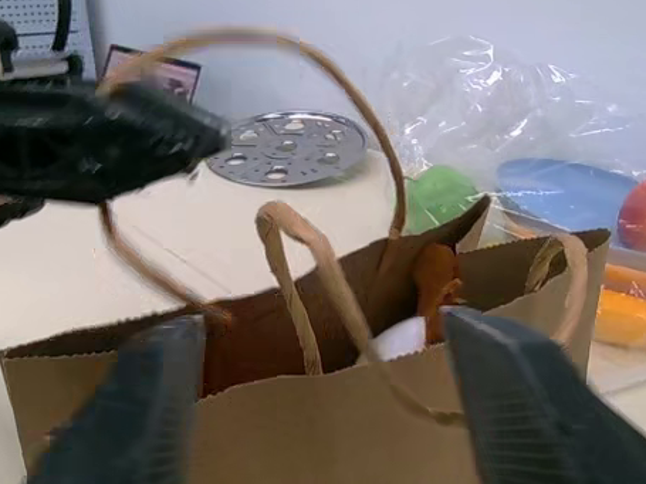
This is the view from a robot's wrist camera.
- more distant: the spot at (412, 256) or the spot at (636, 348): The spot at (636, 348)
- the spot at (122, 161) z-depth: 4.8 inches
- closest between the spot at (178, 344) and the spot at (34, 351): The spot at (178, 344)
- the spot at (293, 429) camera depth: 5.7 inches
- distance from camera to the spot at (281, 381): 5.5 inches
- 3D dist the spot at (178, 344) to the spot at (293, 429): 2.8 inches
